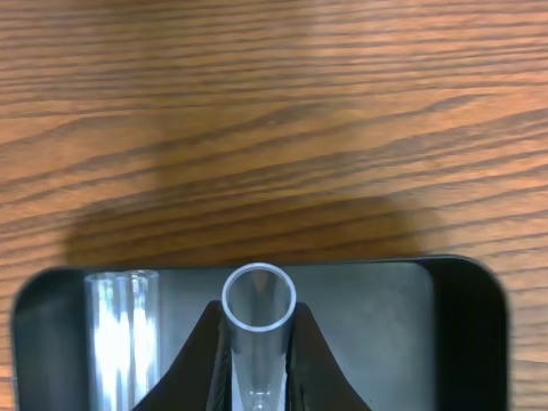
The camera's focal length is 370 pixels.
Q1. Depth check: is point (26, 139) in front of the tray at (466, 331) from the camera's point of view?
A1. Nope.

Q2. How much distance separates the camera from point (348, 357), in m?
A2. 0.178 metres.

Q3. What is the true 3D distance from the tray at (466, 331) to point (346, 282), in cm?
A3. 5.3 centimetres.

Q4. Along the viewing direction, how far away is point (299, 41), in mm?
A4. 179 millimetres.

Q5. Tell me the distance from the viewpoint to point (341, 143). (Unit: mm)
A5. 179 millimetres.

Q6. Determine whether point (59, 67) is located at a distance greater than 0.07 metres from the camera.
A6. Yep.

